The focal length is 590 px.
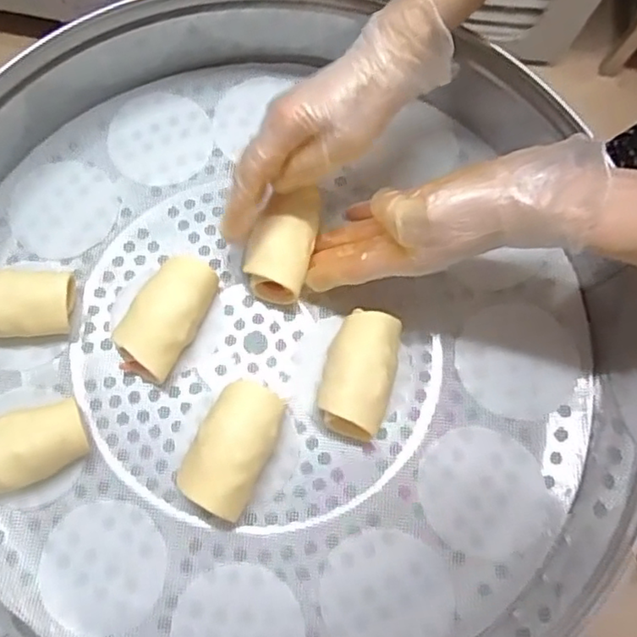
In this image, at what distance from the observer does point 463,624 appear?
411mm

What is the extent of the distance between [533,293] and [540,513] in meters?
0.165

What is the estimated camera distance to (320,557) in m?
0.418

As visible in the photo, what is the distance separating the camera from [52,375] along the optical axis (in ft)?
1.421

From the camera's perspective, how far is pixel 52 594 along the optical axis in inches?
15.39

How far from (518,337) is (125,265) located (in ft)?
1.025

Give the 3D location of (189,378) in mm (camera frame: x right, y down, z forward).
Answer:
(-100, 47, 445)

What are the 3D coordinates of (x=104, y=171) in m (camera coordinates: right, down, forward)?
(-0.183, -0.125, 0.489)

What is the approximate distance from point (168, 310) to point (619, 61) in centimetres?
129.7

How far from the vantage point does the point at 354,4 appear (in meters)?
0.463

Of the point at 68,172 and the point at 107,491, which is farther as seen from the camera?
the point at 68,172

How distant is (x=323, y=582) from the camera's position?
41.3cm

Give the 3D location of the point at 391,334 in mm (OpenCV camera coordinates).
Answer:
(49, 12, 428)

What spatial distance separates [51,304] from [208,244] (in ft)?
0.438

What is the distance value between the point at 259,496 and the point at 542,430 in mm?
213

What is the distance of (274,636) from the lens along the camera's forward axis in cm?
39.4

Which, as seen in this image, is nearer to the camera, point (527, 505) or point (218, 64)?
point (527, 505)

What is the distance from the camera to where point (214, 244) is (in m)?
0.480

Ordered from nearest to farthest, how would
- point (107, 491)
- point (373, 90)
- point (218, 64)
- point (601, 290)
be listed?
1. point (373, 90)
2. point (107, 491)
3. point (601, 290)
4. point (218, 64)

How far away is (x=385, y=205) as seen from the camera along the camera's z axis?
39.2cm

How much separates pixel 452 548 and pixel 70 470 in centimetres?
27.9

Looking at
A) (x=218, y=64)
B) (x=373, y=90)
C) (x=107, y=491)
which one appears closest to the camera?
(x=373, y=90)

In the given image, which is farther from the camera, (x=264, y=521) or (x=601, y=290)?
(x=601, y=290)
